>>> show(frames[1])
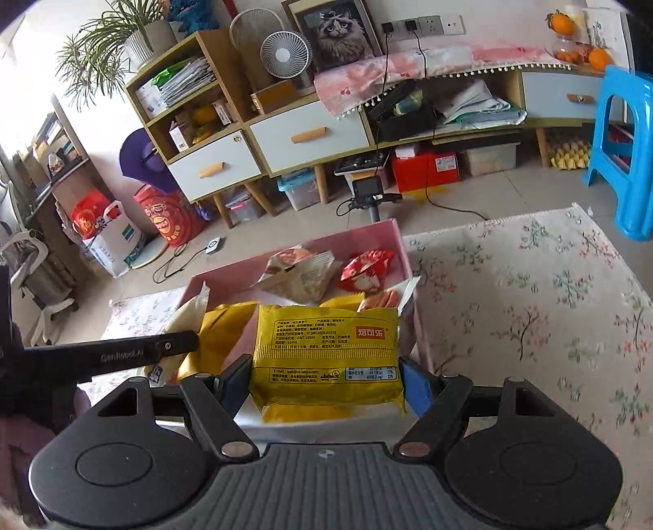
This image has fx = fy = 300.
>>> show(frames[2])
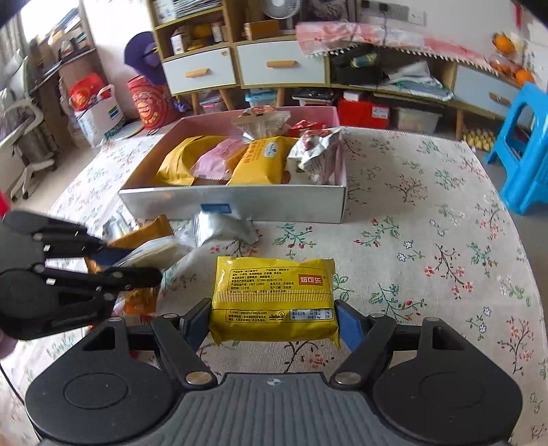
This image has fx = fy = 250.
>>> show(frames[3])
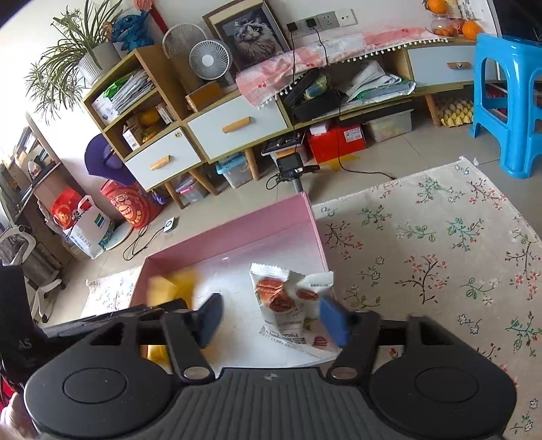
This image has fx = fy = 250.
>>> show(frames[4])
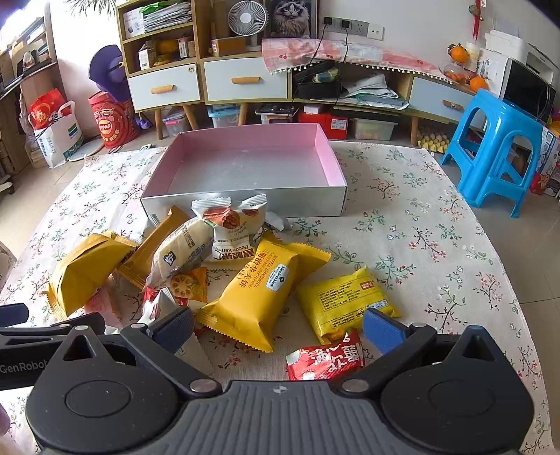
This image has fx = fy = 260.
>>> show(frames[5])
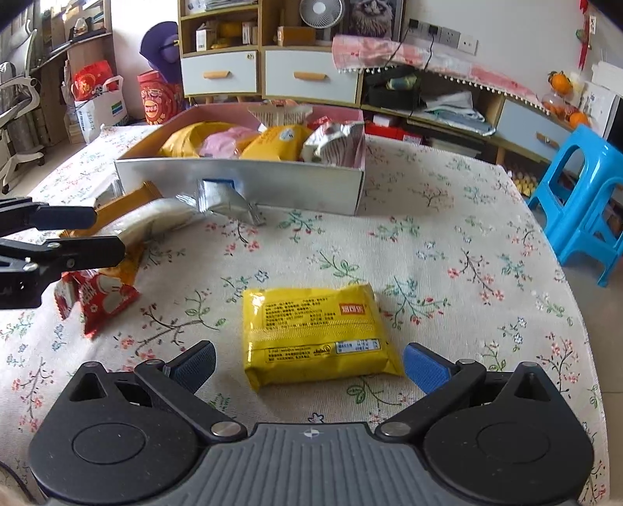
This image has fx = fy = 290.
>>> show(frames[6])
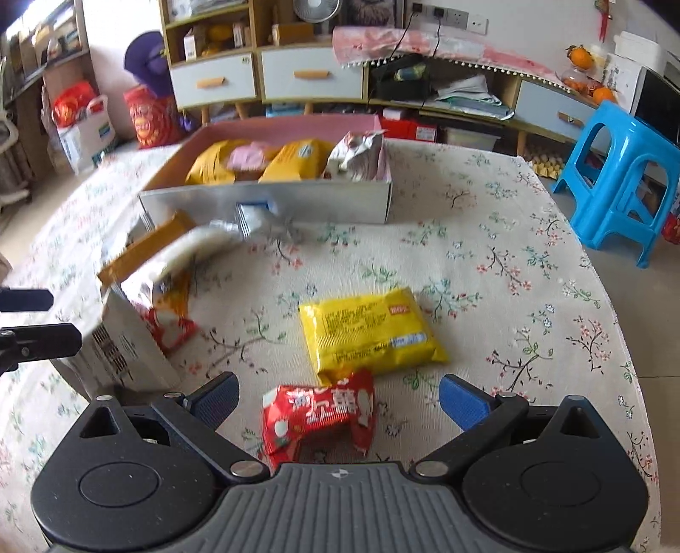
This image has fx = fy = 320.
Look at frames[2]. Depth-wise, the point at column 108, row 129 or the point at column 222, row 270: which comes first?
point at column 222, row 270

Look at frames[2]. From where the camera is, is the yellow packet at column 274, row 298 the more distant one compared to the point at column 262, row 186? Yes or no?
No.

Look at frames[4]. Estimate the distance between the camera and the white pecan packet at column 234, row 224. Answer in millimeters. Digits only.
240

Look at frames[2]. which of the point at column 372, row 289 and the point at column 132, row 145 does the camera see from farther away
point at column 132, row 145

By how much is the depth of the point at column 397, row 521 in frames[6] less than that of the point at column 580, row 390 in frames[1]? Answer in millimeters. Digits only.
116

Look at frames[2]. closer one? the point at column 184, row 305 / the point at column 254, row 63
point at column 184, row 305

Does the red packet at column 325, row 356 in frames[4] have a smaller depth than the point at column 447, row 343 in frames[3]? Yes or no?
No.

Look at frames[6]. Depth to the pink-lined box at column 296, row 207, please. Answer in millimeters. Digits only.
278

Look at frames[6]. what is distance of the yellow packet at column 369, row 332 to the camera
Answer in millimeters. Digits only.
192

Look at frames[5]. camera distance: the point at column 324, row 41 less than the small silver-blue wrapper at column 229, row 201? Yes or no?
No.

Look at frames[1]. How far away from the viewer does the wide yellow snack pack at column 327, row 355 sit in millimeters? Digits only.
131

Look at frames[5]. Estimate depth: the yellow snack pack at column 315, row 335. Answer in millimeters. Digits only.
148

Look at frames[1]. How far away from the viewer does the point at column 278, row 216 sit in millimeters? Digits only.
1196

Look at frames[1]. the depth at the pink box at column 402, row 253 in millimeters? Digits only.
262

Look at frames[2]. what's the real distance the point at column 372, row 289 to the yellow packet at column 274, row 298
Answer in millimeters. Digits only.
105

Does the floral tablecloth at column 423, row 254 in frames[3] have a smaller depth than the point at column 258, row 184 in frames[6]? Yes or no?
Yes.

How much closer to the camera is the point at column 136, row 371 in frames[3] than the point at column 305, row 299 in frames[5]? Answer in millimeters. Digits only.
110

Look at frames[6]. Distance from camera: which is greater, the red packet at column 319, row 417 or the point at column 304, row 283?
point at column 304, row 283

